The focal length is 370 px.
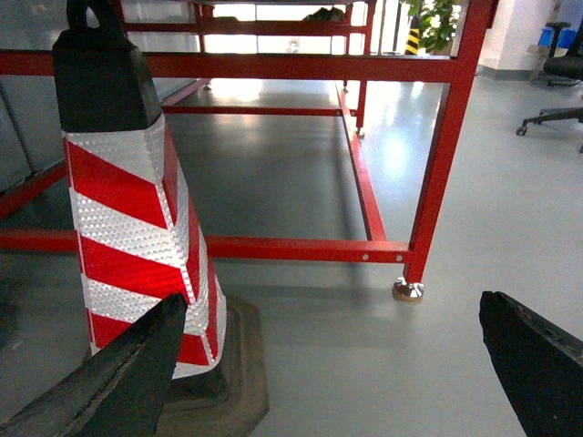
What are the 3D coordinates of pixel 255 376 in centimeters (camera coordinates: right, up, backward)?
(-8.3, -29.2, -70.6)

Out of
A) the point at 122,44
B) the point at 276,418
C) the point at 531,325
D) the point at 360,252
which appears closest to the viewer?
the point at 531,325

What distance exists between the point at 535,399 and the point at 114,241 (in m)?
0.516

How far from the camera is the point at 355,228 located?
1227 mm

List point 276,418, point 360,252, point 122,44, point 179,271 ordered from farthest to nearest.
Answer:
point 360,252 → point 276,418 → point 179,271 → point 122,44

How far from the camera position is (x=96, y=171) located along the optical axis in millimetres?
458

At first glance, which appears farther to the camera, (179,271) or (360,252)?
(360,252)

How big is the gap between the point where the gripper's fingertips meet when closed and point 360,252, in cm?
78.0

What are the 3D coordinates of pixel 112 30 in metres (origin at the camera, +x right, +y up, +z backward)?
(-0.215, 0.228, -0.421)

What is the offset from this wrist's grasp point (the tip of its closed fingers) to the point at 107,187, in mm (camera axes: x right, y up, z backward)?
(-255, 73, -366)

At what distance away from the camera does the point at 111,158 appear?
0.454m

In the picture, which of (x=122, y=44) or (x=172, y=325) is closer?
(x=172, y=325)

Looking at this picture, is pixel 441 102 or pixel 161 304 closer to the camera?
pixel 161 304

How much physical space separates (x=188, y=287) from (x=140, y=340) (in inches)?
19.69

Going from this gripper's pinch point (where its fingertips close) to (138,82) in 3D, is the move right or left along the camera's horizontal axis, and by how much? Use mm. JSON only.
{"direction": "left", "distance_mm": 203}

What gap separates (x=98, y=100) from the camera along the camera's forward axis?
1.404ft

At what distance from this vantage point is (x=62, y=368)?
0.738 metres

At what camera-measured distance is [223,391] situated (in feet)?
2.155

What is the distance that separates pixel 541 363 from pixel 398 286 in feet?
2.921

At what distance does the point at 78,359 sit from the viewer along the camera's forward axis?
29.84 inches

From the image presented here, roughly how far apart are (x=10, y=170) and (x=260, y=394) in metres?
1.211

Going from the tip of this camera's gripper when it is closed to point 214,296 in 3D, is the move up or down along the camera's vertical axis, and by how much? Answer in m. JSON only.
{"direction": "down", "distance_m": 0.107}

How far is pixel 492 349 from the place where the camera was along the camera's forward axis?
96 millimetres

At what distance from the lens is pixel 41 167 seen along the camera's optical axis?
4.585 feet

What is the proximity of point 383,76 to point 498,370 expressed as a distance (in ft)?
2.095

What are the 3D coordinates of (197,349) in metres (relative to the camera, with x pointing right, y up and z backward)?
(-0.166, -0.203, -0.599)

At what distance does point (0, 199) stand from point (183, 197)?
2.826ft
